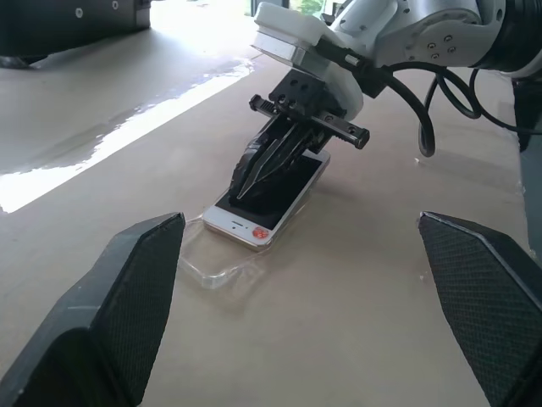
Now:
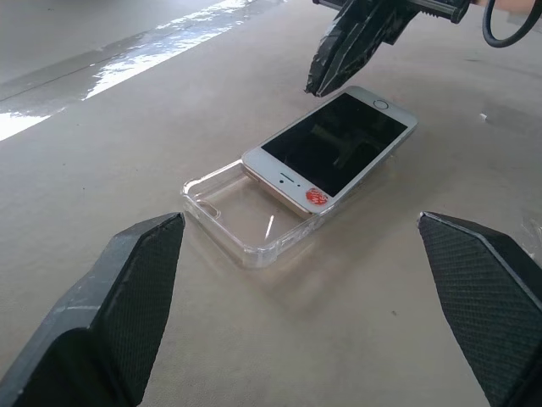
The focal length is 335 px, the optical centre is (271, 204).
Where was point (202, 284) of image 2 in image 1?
[170, 303]
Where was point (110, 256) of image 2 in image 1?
on the gripper
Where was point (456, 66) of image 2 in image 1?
[401, 116]
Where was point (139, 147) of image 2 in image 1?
[131, 202]
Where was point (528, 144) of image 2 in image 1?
[446, 183]
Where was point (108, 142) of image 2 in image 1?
[109, 199]
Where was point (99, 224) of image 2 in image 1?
hidden
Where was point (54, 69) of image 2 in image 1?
[70, 141]
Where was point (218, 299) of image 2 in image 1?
[180, 313]
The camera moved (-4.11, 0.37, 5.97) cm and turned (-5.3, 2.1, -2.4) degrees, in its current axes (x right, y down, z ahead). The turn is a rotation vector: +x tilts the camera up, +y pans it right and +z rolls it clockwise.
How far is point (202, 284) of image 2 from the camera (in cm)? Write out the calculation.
Match in image 1: (170, 303)
Lens distortion: small
Without the rotation = (170, 303) rotated by (5.3, -2.1, 2.4) degrees = (155, 267)
Shift in x = 155 − 202 = -47 px
Pixels from centre = 155 − 271 = -116 px
Depth = (focal length × move right − pixels from centre × move ahead) ÷ shift = (335 × (-4.11) − (-116) × 5.97) ÷ (-47) = (-1376.85 − (-692.52)) ÷ (-47) = -684.33 ÷ (-47) = 14.6 cm
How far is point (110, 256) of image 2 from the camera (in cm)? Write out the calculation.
Match in image 1: it moves with the camera, so can't triangulate
Depth by eye ≈ 7.0 cm
